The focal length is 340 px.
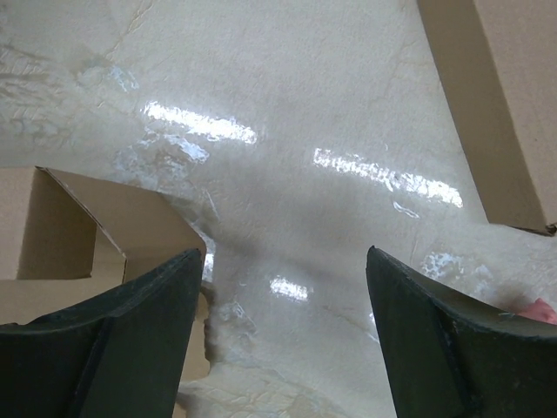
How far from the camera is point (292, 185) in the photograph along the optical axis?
221mm

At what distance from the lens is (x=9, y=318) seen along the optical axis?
0.245m

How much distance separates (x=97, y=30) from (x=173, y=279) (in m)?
0.211

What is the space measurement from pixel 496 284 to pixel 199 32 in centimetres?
24.6

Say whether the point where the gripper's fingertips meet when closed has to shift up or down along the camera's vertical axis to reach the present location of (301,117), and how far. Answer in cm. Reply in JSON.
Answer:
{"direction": "up", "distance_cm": 7.9}

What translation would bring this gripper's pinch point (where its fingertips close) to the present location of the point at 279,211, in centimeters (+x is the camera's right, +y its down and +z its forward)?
(-0.2, -2.0, 7.4)

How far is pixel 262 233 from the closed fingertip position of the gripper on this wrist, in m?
0.078

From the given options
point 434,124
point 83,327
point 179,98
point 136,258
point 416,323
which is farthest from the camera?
point 179,98

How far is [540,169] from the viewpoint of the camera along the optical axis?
0.503 ft

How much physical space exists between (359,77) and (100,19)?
7.09 inches

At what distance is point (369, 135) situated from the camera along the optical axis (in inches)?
8.34

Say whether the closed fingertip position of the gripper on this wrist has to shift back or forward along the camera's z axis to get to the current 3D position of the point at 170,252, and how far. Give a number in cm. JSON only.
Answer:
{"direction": "forward", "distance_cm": 1.9}

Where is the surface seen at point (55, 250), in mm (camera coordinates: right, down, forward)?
(-104, 16, 152)

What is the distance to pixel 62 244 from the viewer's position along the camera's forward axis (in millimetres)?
156

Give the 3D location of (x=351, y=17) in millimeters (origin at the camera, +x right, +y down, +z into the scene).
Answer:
(40, -120, 208)

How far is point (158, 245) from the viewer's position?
0.164 m

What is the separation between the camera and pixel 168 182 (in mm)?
232

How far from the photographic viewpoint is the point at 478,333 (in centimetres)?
6.2

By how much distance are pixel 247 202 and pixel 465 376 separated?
17.4cm

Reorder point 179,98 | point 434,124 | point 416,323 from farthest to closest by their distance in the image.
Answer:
point 179,98, point 434,124, point 416,323

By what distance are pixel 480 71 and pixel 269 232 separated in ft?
0.480

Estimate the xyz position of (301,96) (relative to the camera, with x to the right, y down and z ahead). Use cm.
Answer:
(1.0, -7.4, 21.6)

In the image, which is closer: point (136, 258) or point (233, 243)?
point (136, 258)

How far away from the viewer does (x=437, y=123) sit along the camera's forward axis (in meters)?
0.206

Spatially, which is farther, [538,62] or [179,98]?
[179,98]

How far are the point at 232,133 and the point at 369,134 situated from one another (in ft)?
0.286
